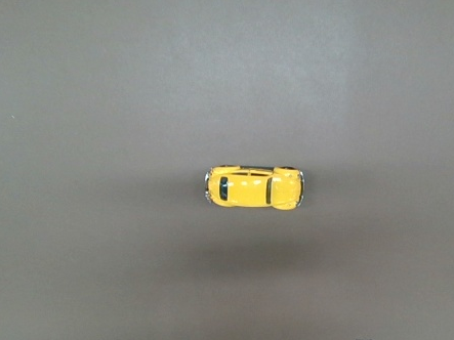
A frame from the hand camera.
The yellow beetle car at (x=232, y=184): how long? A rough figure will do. 110 millimeters
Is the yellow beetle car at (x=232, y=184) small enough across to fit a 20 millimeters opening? No
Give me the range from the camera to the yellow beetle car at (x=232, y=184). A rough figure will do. 434 millimeters
